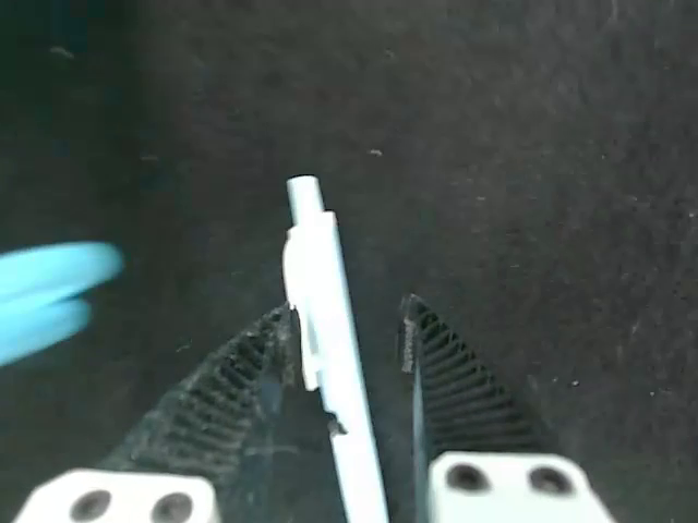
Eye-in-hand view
Let me know the depth of the white pen. Measure in millimetres. Digits only. Answer: 139
What's the length of the vector from the surface at (614, 132) to the surface at (374, 461) (millimetres)? Digits only. Answer: 116
Using depth, how far is the surface at (356, 427) from the surface at (390, 183) (millimetres)? Digits only. Answer: 72
